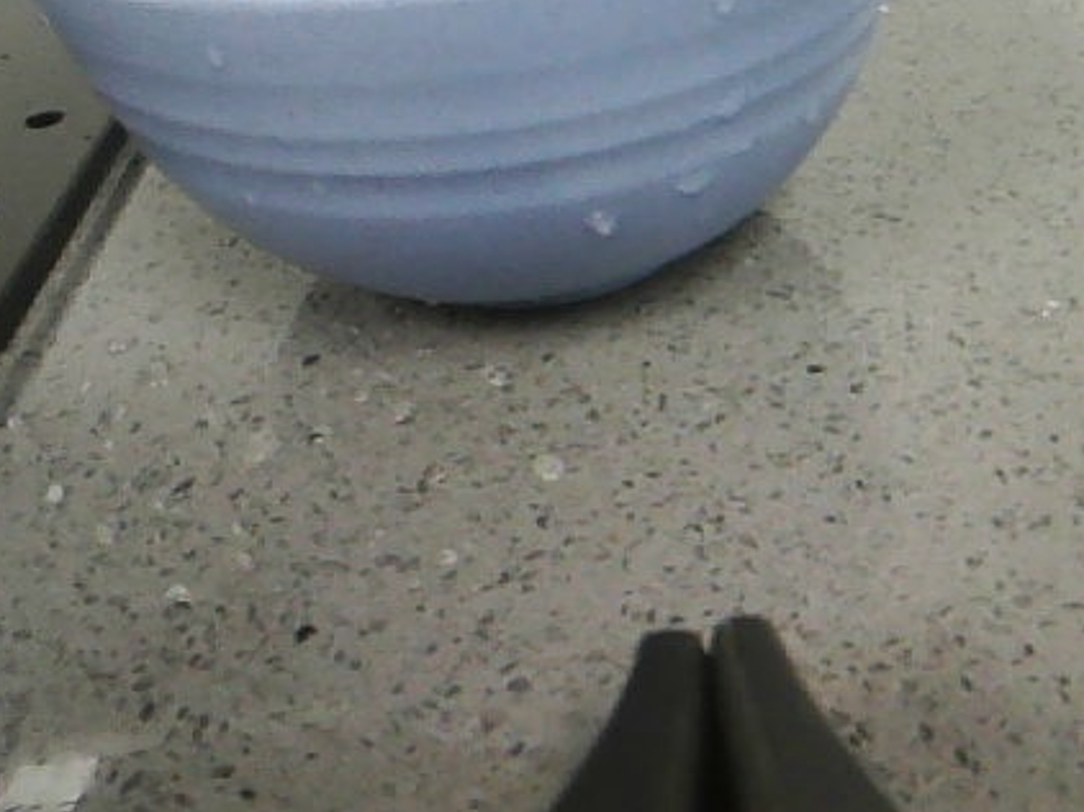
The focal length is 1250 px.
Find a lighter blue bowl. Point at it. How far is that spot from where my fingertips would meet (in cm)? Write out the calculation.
Where the fingertips would meet: at (721, 718), depth: about 11.7 cm
Lighter blue bowl: at (479, 44), depth: about 15.9 cm
Ahead = object depth - fingertip depth = 15.9 - 11.7 = 4.2 cm
Right of the fingertips: about -3.0 cm
Down from the fingertips: about -7.4 cm
Total distance = sqrt(ahead^2 + right^2 + down^2) = sqrt(4.2^2 + (-3.0)^2 + (-7.4)^2) = 9.0 cm
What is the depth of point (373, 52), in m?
0.16
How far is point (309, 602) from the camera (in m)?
0.18
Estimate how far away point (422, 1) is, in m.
0.15
